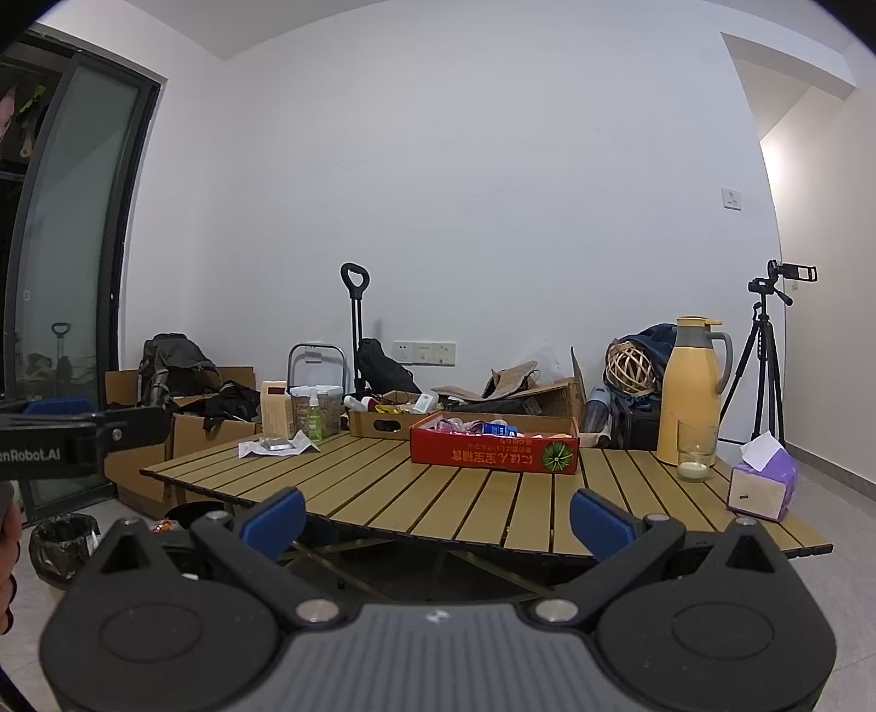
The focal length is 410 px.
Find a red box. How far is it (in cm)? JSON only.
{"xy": [430, 446], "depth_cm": 77.7}
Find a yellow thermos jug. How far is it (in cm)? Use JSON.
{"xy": [695, 384], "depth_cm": 69.1}
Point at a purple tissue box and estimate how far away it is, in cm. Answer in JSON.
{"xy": [765, 493], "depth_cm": 43.2}
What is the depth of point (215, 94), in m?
1.685
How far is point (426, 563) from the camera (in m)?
0.610
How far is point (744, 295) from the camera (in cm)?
121.3
